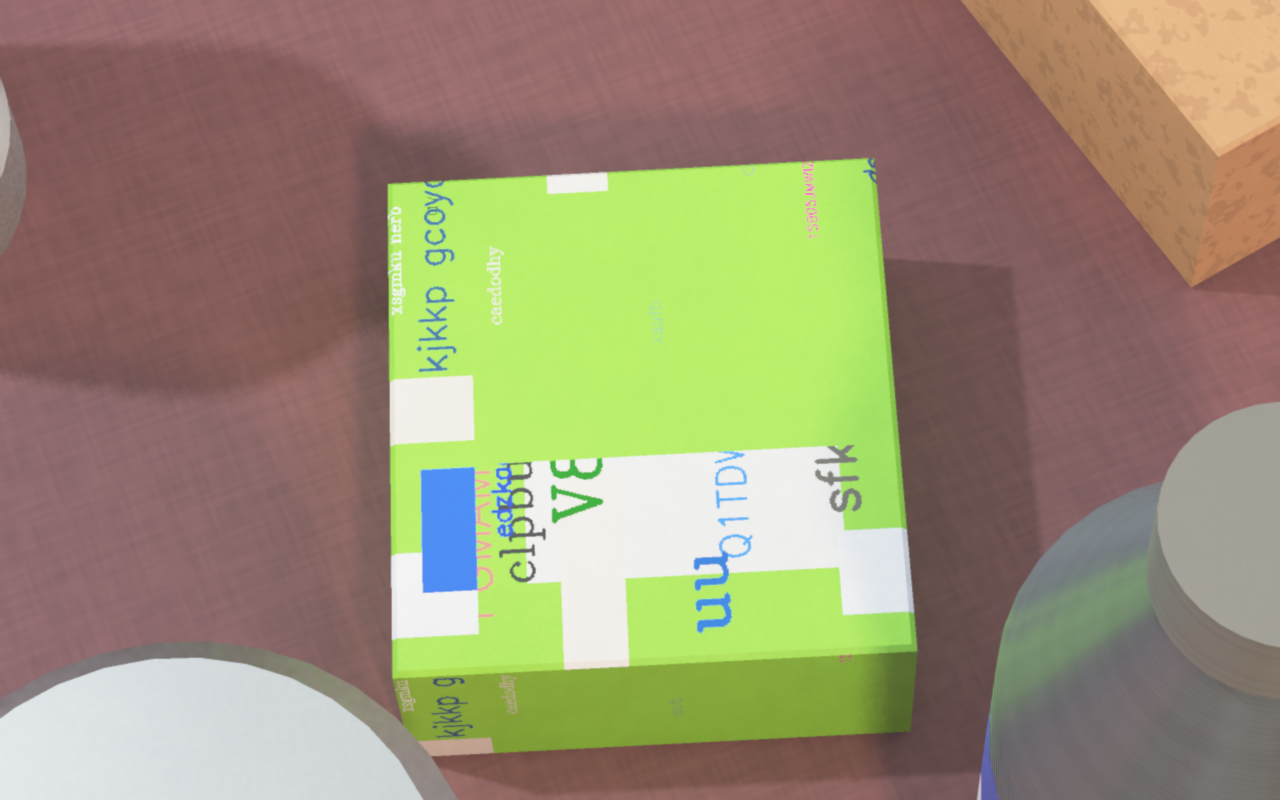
the box near (645, 460) z-depth = 52 centimetres
Euclidean distance the spot at pixel (532, 301) to the box near (645, 460) = 3 centimetres
the spot at pixel (1262, 708) camera range = 39 centimetres
measured depth of the spot at pixel (848, 317) = 53 centimetres
